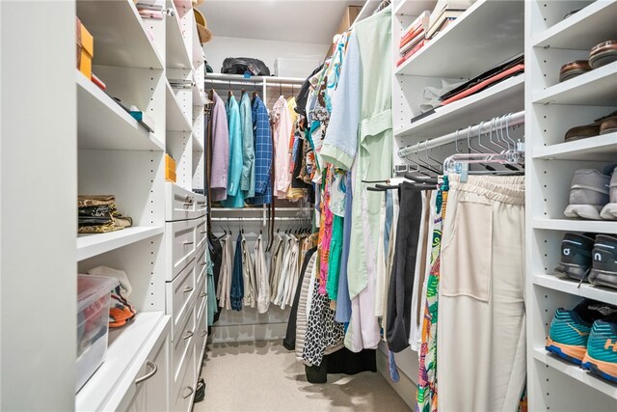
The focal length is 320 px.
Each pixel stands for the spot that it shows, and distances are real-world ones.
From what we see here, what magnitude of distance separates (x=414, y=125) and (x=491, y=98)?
0.35m

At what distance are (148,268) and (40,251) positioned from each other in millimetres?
636

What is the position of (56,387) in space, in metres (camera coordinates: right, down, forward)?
(-0.38, 0.27, 0.48)

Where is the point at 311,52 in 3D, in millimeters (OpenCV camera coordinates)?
(32, -1456, 3055)

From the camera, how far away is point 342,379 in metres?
2.08

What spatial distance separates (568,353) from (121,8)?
1.31 meters

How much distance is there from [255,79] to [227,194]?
0.99m

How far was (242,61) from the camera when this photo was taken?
2650 millimetres

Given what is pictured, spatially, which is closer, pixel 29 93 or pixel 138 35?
pixel 29 93

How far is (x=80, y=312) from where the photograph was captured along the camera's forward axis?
2.11 ft

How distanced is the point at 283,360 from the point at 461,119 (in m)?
2.01

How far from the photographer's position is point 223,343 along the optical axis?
8.84 ft

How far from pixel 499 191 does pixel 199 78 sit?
2.00 m

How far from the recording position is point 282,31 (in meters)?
2.84

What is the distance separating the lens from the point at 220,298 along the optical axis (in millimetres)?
2568

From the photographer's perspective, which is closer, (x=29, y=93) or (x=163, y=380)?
(x=29, y=93)

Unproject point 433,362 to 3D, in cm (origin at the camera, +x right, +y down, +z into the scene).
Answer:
(36, 45, 92)

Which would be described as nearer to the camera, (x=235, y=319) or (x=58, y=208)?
(x=58, y=208)

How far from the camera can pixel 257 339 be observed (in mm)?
2779

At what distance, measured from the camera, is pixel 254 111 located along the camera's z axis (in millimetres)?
2564

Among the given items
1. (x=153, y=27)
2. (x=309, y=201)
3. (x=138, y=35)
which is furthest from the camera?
(x=309, y=201)

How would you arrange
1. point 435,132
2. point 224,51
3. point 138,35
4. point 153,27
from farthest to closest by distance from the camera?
1. point 224,51
2. point 435,132
3. point 153,27
4. point 138,35

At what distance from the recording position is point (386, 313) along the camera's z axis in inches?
46.9
